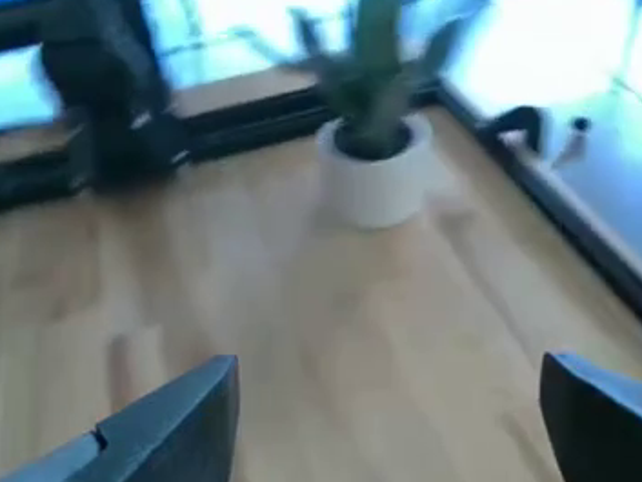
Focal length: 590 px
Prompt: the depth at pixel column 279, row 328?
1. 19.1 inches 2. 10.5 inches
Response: 1.

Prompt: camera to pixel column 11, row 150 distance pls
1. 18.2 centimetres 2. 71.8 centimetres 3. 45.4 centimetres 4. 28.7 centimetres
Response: 2.

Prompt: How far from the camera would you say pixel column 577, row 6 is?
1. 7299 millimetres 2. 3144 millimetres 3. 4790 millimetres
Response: 2.

